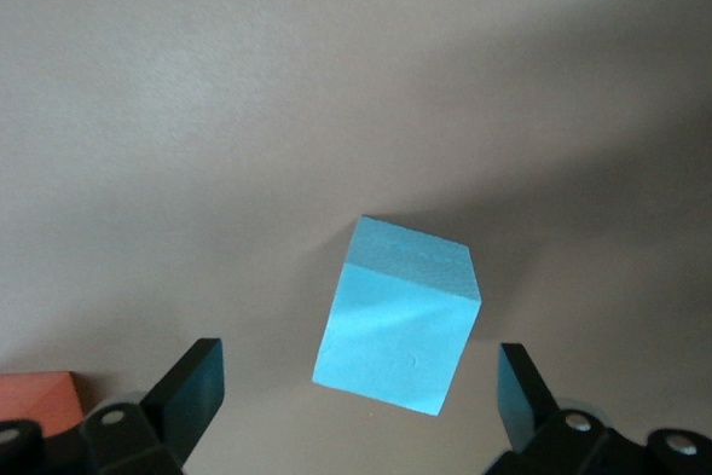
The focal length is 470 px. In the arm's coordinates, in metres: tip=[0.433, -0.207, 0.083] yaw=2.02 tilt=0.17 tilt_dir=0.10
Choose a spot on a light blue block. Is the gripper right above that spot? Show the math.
Light blue block: pixel (406, 302)
Where the gripper would land: (370, 319)
Error right in the picture ≈ 0.015 m
Error up in the picture ≈ 0.008 m
Picture right, in the arm's axes = (cos(yaw), sin(yaw)) = (cos(2.02), sin(2.02)) = (-0.434, 0.901)
Picture up, in the arm's axes = (-sin(yaw), cos(yaw)) = (-0.901, -0.434)
Move = error right × picture right + error up × picture up = 0.015 × (-0.434, 0.901) + 0.008 × (-0.901, -0.434) = (-0.014, 0.010) m
Goal = tip + move = (0.433, -0.207) + (-0.014, 0.010) = (0.419, -0.197) m
Distance to move = √((-0.014)² + 0.010²) = 0.017 m
Lined up (within 0.02 m)? 0.017 < 0.02, so yes
